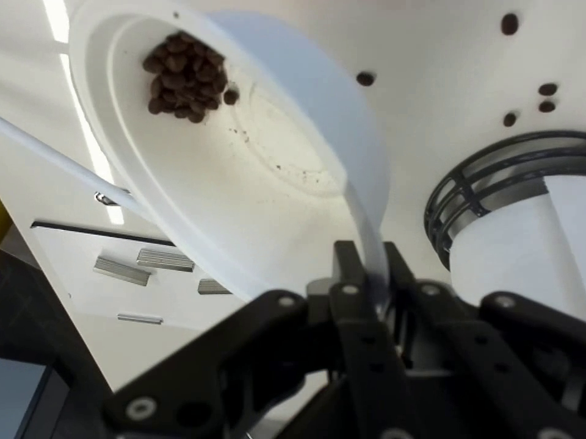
What's the distance between the point at (455, 342) and the point at (253, 211)?
Options: 28 centimeters | 9 centimeters | 16 centimeters | 48 centimeters
16 centimeters
Give me the range from the camera to the point at (178, 300).
Options: 148 centimeters | 241 centimeters | 91 centimeters | 56 centimeters
56 centimeters
Estimate the camera's range to the point at (90, 383).
Options: 178 centimeters | 308 centimeters
308 centimeters
How do the point at (116, 252) and the point at (23, 289) compare, which is closer to the camera?
Options: the point at (116, 252) | the point at (23, 289)
the point at (116, 252)
How far does the camera sit from the point at (455, 342)?
Options: 5 centimeters | 2 centimeters | 10 centimeters | 3 centimeters
10 centimeters
Roughly how far is the point at (178, 300) from the point at (57, 161) in the actual scene?
Options: 30 centimeters | 15 centimeters | 8 centimeters | 59 centimeters
30 centimeters
What is the distance between the point at (23, 289) and the point at (116, 252), measured point to point?
Options: 106 centimeters | 367 centimeters | 198 centimeters
198 centimeters
Check: the point at (253, 211) nearer than 40 centimeters to camera?
Options: Yes | No
Yes
